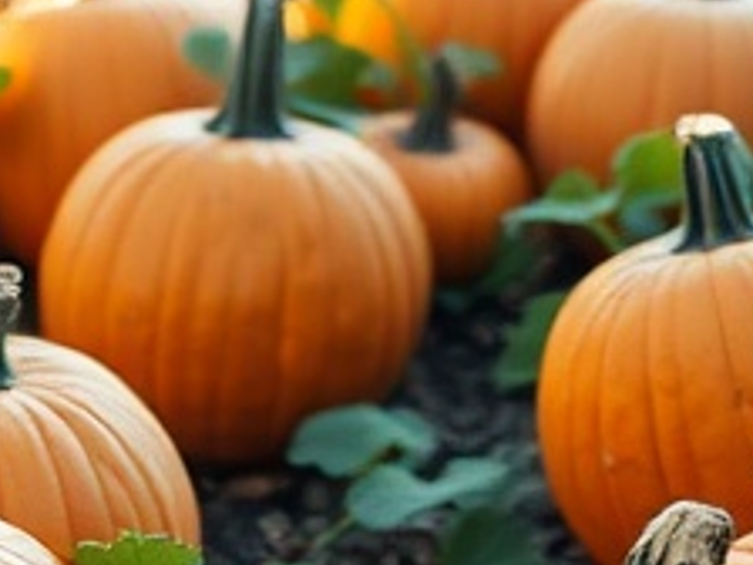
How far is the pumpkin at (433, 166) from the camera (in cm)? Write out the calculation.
Opposite edges: (387, 113), (474, 276)
Real size ~ 23.2 cm
Apparent size = sqrt((474 - 387)**2 + (276 - 113)**2) = 185 px
Focal length ~ 2950 px
Depth = focal length * real size / apparent size = 2950 * 23.2 / 185 = 369.9 cm
